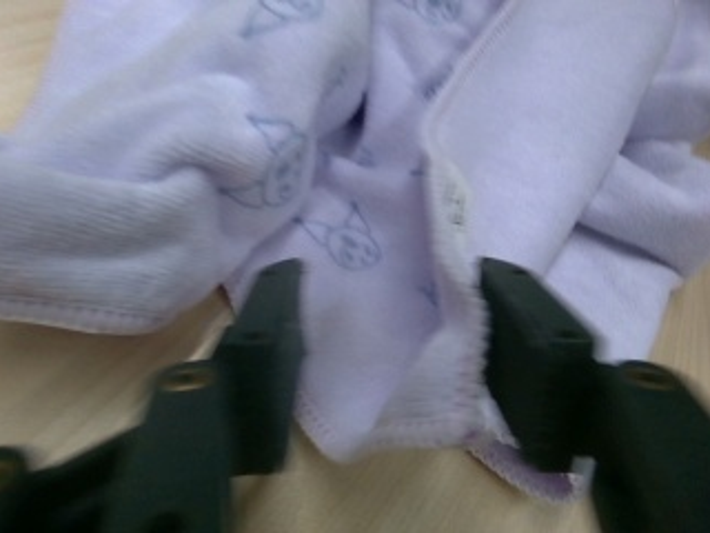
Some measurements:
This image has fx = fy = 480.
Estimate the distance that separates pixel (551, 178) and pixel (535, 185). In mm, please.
8 millimeters.
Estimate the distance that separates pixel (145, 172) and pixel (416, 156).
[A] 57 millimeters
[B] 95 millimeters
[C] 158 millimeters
[B] 95 millimeters
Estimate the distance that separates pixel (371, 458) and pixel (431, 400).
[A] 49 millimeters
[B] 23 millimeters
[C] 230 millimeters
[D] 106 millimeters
[A] 49 millimeters
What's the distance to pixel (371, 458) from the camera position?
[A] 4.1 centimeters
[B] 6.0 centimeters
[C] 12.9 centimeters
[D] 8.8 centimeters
[C] 12.9 centimeters
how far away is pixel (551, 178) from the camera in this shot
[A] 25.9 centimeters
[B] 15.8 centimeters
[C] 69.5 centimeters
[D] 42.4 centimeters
[B] 15.8 centimeters
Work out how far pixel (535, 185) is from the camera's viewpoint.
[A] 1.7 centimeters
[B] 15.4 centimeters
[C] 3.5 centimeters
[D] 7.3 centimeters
[B] 15.4 centimeters
